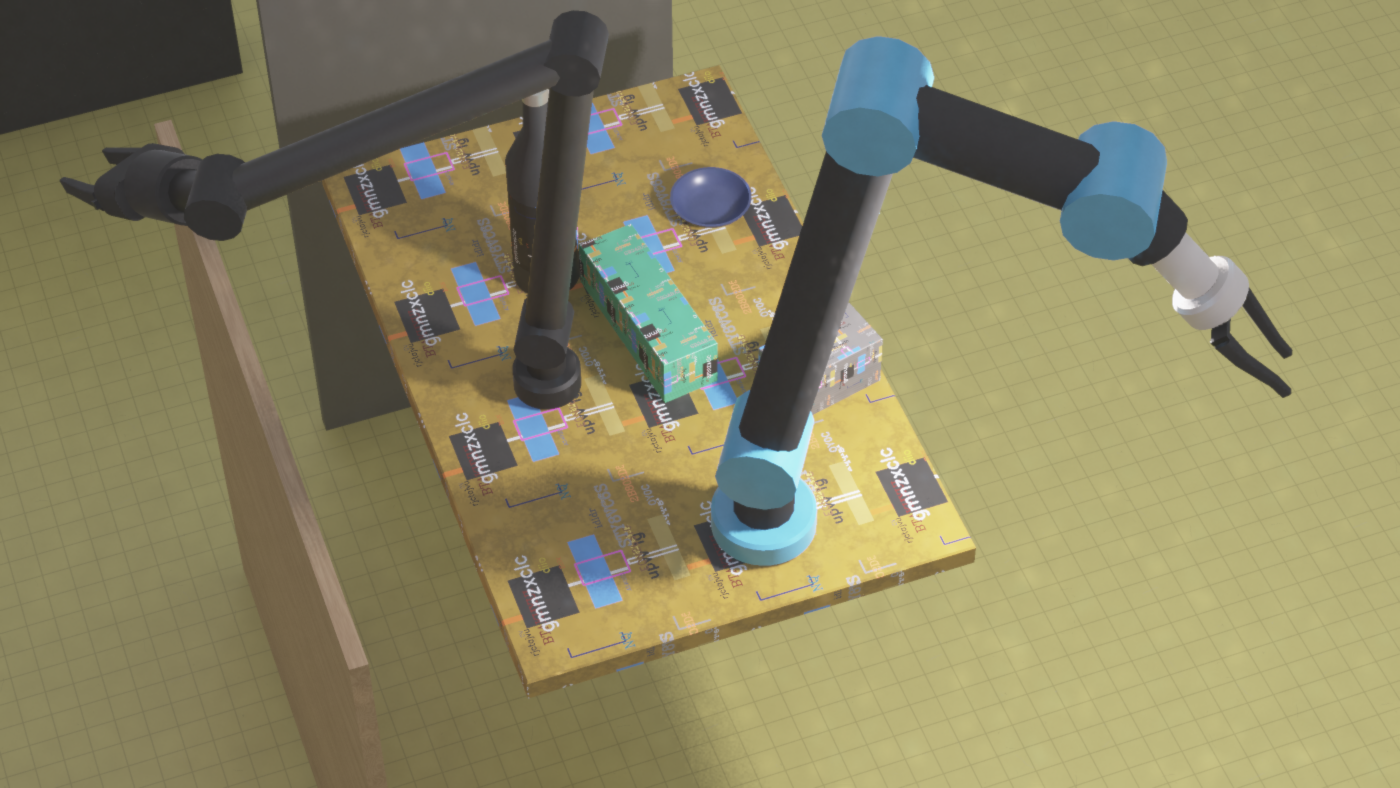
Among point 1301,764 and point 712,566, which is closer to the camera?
point 712,566

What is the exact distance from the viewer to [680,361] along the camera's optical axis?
3393 millimetres

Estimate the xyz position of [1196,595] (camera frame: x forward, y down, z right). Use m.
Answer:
(4.151, 0.270, 0.666)

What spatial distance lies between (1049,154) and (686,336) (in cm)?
72.0

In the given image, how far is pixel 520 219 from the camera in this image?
3445 mm

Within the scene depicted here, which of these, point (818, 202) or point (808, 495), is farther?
point (808, 495)

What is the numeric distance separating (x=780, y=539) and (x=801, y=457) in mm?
112

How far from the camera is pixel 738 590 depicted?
326.8cm

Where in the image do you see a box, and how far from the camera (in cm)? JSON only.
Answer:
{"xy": [648, 313], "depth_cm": 343.1}

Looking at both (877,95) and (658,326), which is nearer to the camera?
(877,95)

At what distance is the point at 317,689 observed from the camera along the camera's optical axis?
11.523 feet

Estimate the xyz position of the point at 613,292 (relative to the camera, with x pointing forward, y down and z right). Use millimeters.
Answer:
(3452, -113, -97)

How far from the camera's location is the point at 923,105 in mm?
2779

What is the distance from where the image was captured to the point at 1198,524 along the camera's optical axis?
13.868 ft

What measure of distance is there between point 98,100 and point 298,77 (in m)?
1.000

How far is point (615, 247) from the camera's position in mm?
3495

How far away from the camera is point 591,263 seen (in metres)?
3.483

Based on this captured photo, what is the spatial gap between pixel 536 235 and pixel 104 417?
1316 millimetres
